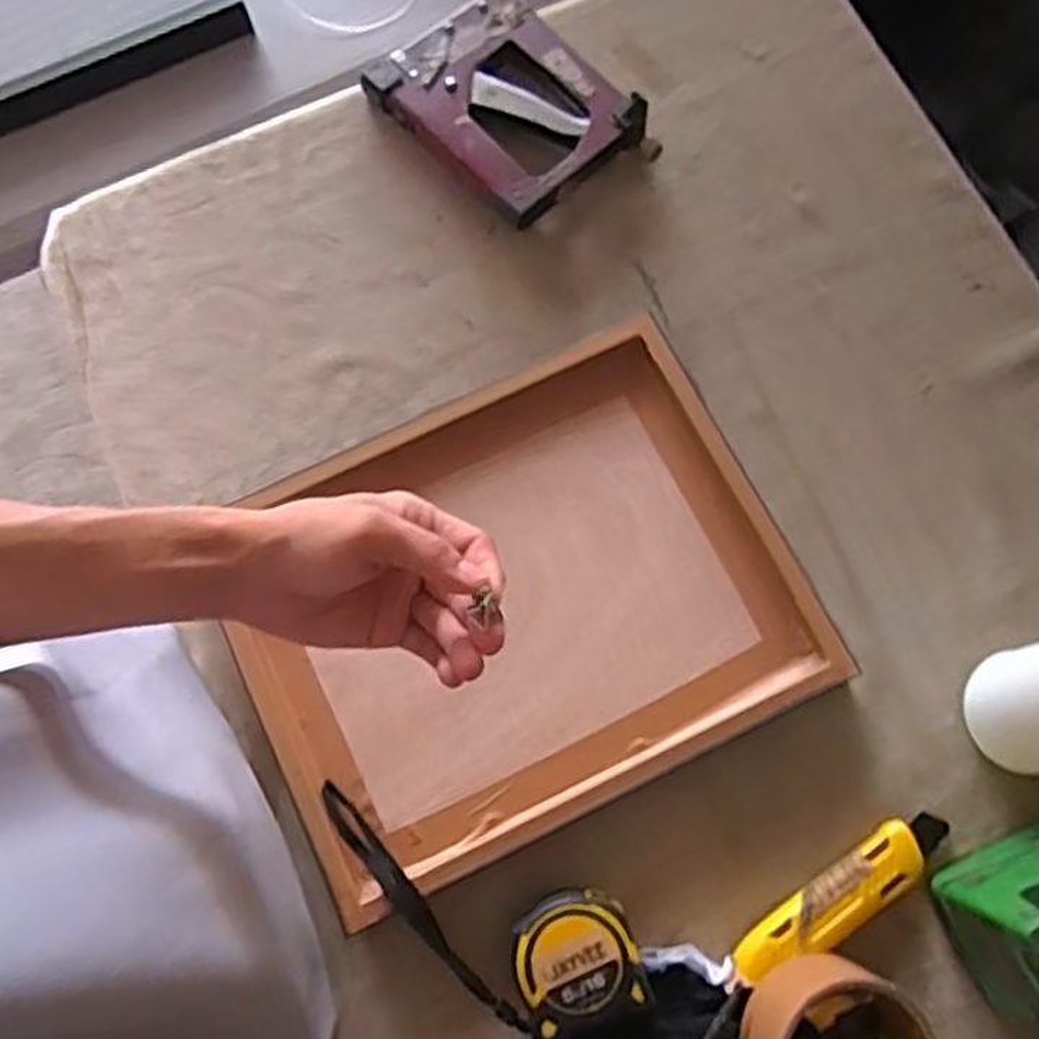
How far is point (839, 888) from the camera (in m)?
0.49
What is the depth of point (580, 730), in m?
0.53
